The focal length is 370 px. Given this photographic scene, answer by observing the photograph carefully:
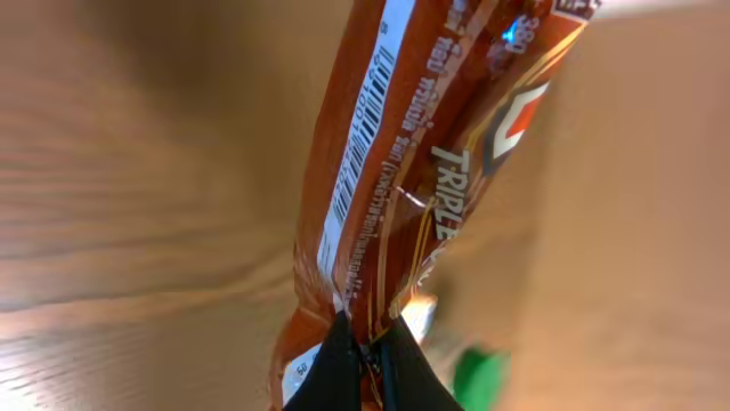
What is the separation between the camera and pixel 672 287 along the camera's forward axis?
0.554 metres

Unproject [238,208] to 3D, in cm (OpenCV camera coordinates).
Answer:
(-7.9, 0.3, 23.9)

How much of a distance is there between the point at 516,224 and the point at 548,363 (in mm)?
282

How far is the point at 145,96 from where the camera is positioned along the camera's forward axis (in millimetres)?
193

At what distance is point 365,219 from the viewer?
7.6 cm

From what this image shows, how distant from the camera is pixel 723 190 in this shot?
1.721ft

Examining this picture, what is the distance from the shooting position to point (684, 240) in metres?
0.544

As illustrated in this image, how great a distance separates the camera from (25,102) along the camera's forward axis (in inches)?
6.38

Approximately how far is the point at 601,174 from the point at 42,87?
0.657 m

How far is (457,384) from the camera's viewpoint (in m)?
0.355

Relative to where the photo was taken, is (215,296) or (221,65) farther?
(215,296)

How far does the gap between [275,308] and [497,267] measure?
34.5 centimetres

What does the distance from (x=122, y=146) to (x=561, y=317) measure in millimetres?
657

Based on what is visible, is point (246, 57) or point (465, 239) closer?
point (246, 57)

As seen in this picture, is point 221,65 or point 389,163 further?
point 221,65

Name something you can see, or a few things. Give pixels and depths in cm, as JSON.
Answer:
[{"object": "barcode", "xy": [359, 137], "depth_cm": 7.9}, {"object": "brown snack packet", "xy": [399, 170], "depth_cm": 7.1}]

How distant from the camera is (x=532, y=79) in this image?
0.061 meters

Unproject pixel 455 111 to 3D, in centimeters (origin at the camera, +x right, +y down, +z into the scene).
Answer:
(1.6, -1.6, 6.4)
